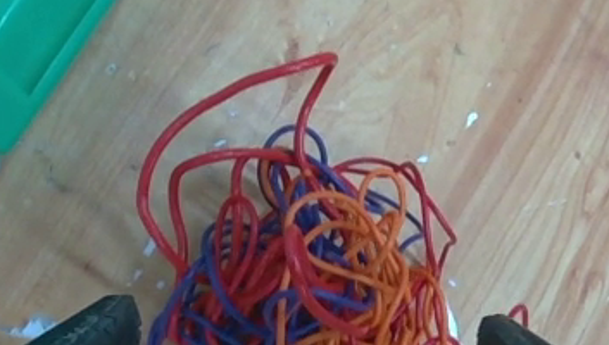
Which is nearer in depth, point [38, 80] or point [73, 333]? Point [73, 333] is closest.
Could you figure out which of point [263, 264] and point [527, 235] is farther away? Looks like point [527, 235].
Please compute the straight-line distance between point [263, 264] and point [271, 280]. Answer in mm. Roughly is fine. Close to 5 millimeters.
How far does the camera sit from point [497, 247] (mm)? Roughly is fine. 277 millimeters from the camera.
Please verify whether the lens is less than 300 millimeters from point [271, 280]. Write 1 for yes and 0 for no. 1
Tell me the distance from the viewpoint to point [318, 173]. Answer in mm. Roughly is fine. It's roughly 218 millimeters from the lens.
